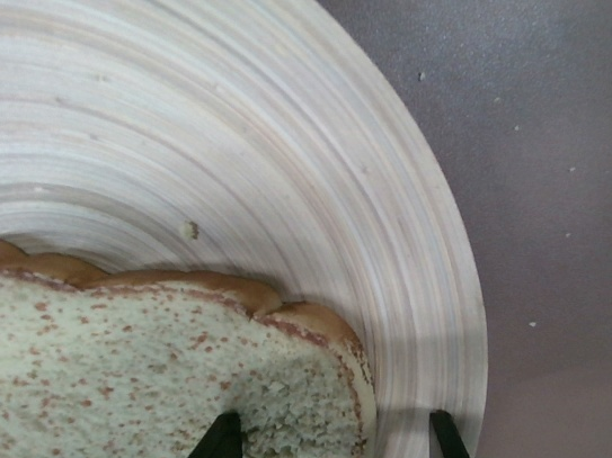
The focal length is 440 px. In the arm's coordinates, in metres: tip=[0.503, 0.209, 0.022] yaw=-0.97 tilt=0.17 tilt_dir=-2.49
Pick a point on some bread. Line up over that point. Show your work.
Bread: at (135, 360)
Spot straight below the gripper: (334, 430)
Offset right in the picture: about -0.063 m
Offset up in the picture: about 0.037 m
Picture right, in the arm's axes = (cos(yaw), sin(yaw)) = (cos(-0.97), sin(-0.97)) = (0.565, -0.825)
Picture up, in the arm's axes = (-sin(yaw), cos(yaw)) = (0.825, 0.565)
Move = offset right * picture right + offset up * picture up = -0.063 * (0.565, -0.825) + 0.037 * (0.825, 0.565) = (-0.005, 0.073) m
New position = tip + move = (0.503, 0.209) + (-0.005, 0.073) = (0.498, 0.282) m
Length of the move = sqrt((-0.005)^2 + 0.073^2) = 0.073 m
Lined up before the move (within 0.02 m)? 0.073 >= 0.02, so no
